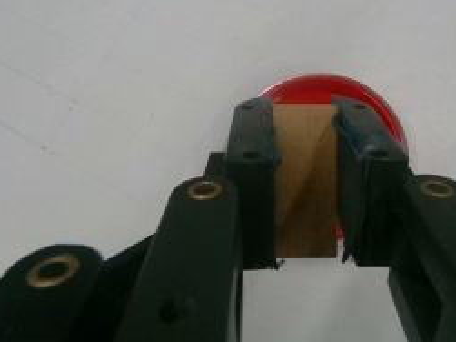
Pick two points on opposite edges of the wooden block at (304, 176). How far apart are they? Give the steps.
Actual size ≈ 3.8 cm
Edge pixels: (304, 106), (304, 257)
Size in the image = 257 - 106 = 151 px
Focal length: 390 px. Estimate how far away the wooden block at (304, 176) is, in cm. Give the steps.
Depth = focal length · actual size / size in the image = 390 · 3.8 / 151 = 9.8 cm
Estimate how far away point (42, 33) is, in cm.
23.2
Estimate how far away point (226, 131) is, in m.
0.20
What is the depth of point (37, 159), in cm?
20.8
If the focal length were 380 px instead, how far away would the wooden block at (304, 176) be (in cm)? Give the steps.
Depth = focal length · actual size / size in the image = 380 · 3.8 / 151 = 9.6 cm
